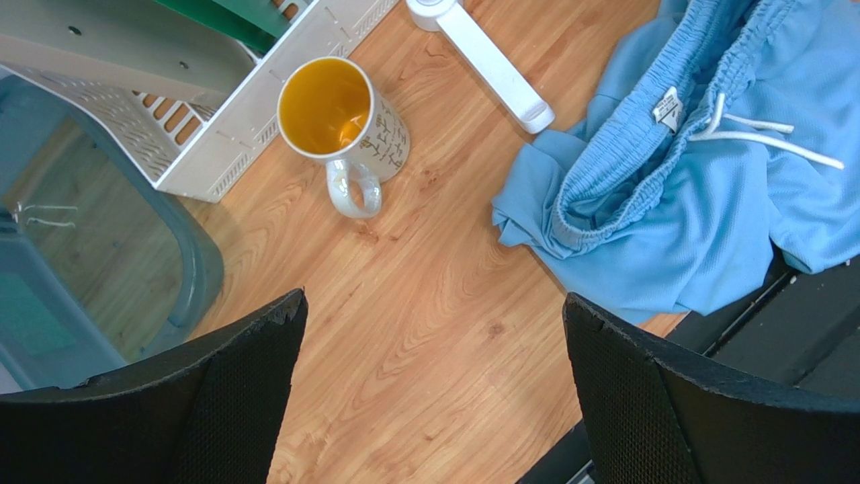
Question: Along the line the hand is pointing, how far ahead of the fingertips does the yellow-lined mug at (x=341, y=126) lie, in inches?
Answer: Estimated 11.8 inches.

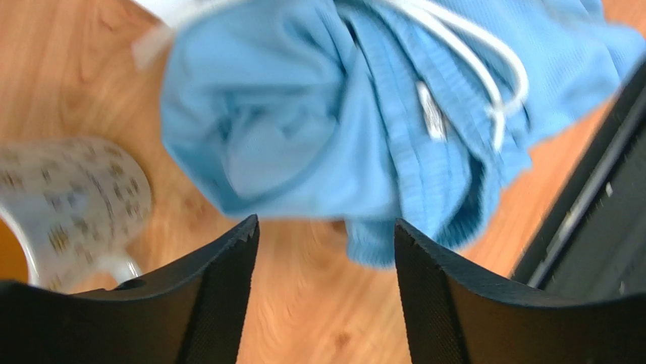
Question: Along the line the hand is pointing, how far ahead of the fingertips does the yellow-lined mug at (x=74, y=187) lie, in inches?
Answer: Estimated 0.9 inches.

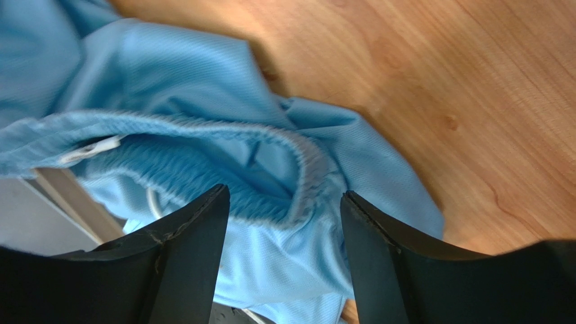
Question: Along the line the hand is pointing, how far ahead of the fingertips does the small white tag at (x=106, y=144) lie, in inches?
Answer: Estimated 1.4 inches.

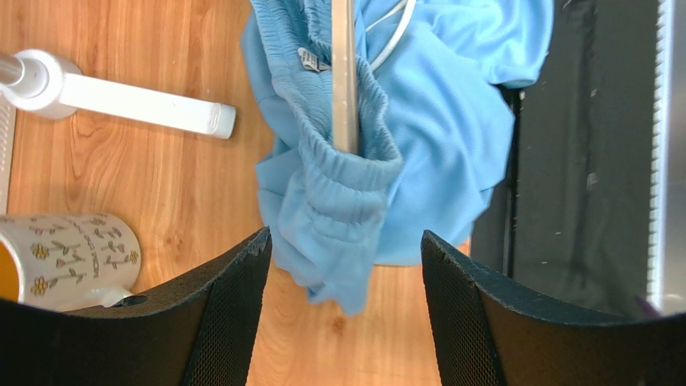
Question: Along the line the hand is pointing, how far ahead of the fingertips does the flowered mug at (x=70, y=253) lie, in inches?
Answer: Estimated 1.7 inches.

